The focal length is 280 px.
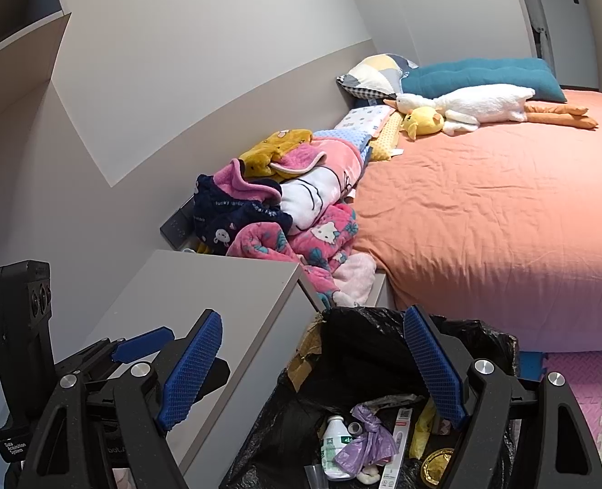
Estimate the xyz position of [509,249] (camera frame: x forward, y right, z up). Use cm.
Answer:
(58.3, 54.3, -1.5)

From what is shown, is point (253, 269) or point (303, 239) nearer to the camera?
point (253, 269)

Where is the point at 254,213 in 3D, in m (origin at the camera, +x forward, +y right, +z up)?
(0.650, -0.109, 0.071)

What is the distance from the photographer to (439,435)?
0.36 m

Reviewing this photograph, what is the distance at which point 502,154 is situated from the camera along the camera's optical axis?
836 mm

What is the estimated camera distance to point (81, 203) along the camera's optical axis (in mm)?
530

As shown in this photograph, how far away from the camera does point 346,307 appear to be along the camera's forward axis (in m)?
0.44

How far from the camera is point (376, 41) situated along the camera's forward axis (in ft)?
6.80

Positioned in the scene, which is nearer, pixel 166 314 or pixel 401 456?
pixel 401 456

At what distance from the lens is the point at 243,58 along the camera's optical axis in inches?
36.23

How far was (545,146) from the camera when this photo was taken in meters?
0.75

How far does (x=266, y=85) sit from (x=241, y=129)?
27.1 centimetres

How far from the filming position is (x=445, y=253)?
0.68 meters

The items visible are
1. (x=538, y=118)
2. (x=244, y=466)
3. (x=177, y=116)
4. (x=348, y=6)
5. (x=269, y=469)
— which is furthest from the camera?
(x=348, y=6)

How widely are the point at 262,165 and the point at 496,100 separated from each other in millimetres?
1133

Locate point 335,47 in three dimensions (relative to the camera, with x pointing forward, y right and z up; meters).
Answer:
(1.520, 0.216, 1.314)

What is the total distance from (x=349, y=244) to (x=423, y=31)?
2.35 m

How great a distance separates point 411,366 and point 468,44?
267.0cm

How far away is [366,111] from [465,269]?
1.15 meters

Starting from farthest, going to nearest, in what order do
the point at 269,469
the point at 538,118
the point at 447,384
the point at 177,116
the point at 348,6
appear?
1. the point at 348,6
2. the point at 538,118
3. the point at 177,116
4. the point at 269,469
5. the point at 447,384

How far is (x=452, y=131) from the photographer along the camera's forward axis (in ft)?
3.56

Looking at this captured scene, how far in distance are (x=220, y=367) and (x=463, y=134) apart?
4.345ft

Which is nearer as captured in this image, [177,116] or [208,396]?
[208,396]
